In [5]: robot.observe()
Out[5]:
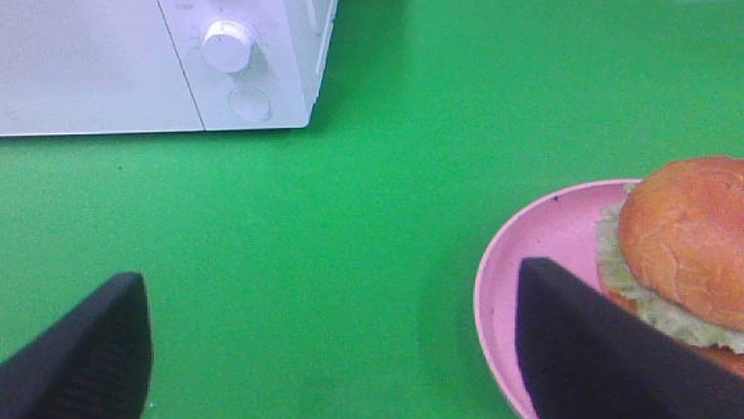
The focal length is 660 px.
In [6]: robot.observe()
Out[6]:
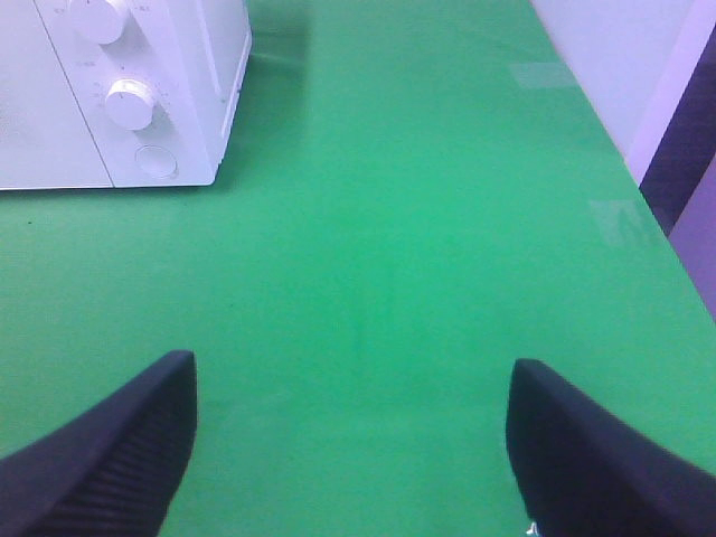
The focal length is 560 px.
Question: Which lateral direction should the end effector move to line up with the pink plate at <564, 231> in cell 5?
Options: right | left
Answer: right

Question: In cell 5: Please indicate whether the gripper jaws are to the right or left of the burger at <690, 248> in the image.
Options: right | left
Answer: left

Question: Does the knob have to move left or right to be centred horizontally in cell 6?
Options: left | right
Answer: right

